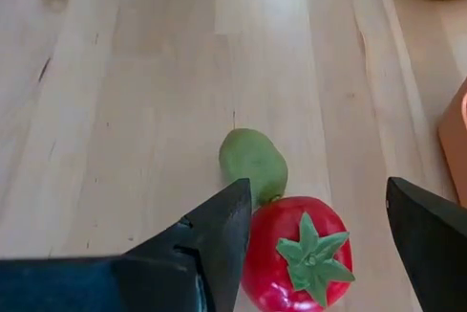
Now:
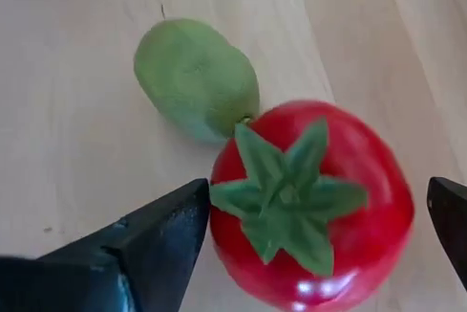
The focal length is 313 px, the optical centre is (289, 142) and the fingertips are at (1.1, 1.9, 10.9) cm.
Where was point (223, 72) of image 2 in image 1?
[271, 169]
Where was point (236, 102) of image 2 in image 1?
[274, 188]
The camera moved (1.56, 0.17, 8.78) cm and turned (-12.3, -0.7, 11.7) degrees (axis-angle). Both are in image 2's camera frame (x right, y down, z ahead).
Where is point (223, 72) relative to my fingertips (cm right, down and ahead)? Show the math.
Match in image 1: (271, 169)
Lens distortion: small
Corrected for the turn = (271, 169) rotated by (12.3, 0.7, -11.7) degrees = (274, 105)
Shift in x = 274 - 223 = 51 px
Pixels from centre = 274 - 289 = -15 px
Depth = (focal length * move right - pixels from centre * move ahead) / shift = (313 * 1.56 - (-15) * 8.78) / 51 = (488.28 - (-131.7)) / 51 = 619.98 / 51 = 12.2 cm
Right of the camera = (x - centre x) * depth / focal length = (223 - 289) * 12.2 / 313 = -2.6 cm
Down from the camera = (y - centre y) * depth / focal length = (72 - 142) * 12.2 / 313 = -2.7 cm
Offset = (right, down, depth) - fingertips = (-2.6, -2.7, 12.2) - (1.1, 1.9, 10.9) = (-3.7, -4.6, 1.3) cm
Between the fingers? no
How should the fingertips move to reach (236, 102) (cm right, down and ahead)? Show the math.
Match in image 1: (274, 188)
Lens distortion: small
Corrected for the turn = (274, 188) rotated by (12.3, 0.7, -11.7) degrees = (281, 123)
Shift in x = 281 - 236 = 45 px
Pixels from centre = 281 - 289 = -8 px
Depth = (focal length * move right - pixels from centre * move ahead) / shift = (313 * 1.56 - (-8) * 8.78) / 45 = (488.28 - (-70.24)) / 45 = 558.52 / 45 = 12.4 cm
Right of the camera = (x - centre x) * depth / focal length = (236 - 289) * 12.4 / 313 = -2.1 cm
Down from the camera = (y - centre y) * depth / focal length = (102 - 142) * 12.4 / 313 = -1.6 cm
Offset = (right, down, depth) - fingertips = (-2.1, -1.6, 12.4) - (1.1, 1.9, 10.9) = (-3.2, -3.5, 1.5) cm
Between the fingers? no
